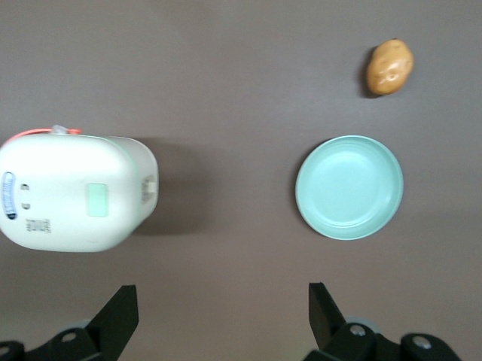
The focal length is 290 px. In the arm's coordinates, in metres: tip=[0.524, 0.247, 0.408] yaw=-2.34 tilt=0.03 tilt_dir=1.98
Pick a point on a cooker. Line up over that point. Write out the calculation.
Cooker: at (71, 192)
Where the gripper would land: (242, 175)
Error right in the image ~ -0.216 m
Error up in the image ~ 0.009 m (measured parallel to the ground, though from here the point appears below the landing spot)
Image right, in the arm's axes = (cos(yaw), sin(yaw)) = (cos(-2.34), sin(-2.34)) = (-0.696, -0.718)
Image up, in the arm's axes = (-sin(yaw), cos(yaw)) = (0.718, -0.696)
Move = error right * image right + error up * image up = -0.216 * (-0.696, -0.718) + 0.009 * (0.718, -0.696) = (0.157, 0.149) m
Target = tip + move = (0.524, 0.247) + (0.157, 0.149) = (0.681, 0.396) m
Length of the move = sqrt(0.157**2 + 0.149**2) = 0.216 m
Lined up before moving (within 0.02 m)? 0.216 >= 0.02, so no
